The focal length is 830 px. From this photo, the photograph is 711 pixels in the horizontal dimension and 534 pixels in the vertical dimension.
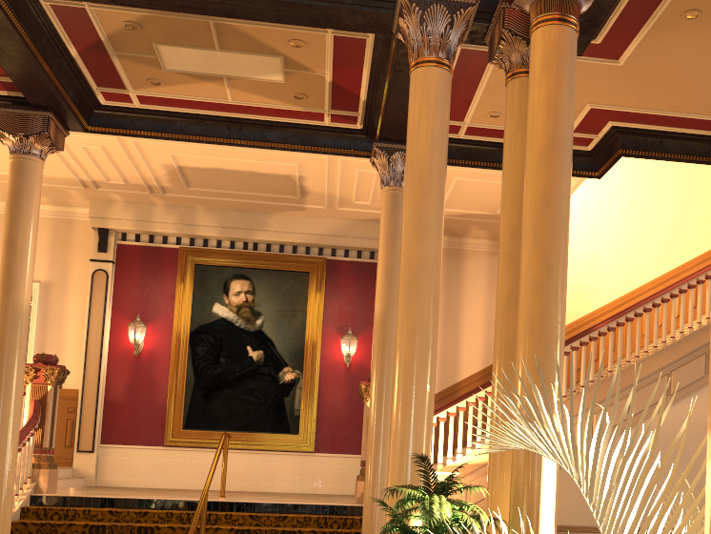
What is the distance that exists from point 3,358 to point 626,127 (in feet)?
25.0

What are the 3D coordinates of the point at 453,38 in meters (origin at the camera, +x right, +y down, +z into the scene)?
(0.80, -1.86, 7.24)

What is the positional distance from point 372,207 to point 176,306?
3.78 m

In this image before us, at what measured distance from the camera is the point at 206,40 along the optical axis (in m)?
8.96

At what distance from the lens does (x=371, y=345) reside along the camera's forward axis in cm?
1478

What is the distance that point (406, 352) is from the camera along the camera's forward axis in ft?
21.7

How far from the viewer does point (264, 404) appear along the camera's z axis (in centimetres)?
1443

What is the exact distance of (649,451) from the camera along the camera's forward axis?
1.62 m

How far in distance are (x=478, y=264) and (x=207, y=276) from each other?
488 cm

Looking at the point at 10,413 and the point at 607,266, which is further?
the point at 607,266

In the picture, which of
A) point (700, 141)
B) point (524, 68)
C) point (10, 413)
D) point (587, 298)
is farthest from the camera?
point (587, 298)

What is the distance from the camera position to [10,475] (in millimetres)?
9398

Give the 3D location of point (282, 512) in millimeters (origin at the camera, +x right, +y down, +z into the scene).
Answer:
(-910, 3120, 10378)

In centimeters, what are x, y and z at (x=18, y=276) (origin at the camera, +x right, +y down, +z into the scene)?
(-377, 14, 984)

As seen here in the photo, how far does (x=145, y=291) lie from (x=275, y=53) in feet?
22.6

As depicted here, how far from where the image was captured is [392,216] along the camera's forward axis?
1019 centimetres

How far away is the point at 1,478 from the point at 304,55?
5.58m

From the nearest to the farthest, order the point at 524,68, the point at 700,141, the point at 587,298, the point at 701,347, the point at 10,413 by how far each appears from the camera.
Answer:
the point at 524,68 → the point at 10,413 → the point at 700,141 → the point at 701,347 → the point at 587,298

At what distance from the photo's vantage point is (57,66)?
9487 mm

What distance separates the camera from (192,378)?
14.5m

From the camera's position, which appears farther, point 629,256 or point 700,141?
point 629,256

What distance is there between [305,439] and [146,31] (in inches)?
299
